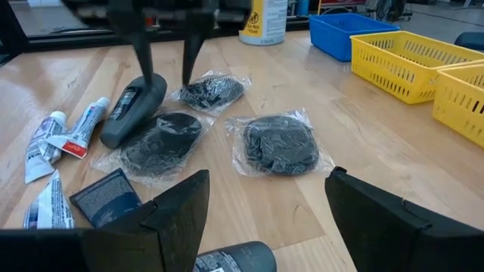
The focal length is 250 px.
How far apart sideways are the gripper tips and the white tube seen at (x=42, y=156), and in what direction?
Left: 20.3 cm.
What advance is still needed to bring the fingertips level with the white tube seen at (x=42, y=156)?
12.0 cm.
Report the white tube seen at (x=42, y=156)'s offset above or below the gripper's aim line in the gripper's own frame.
Down: 4.4 cm.
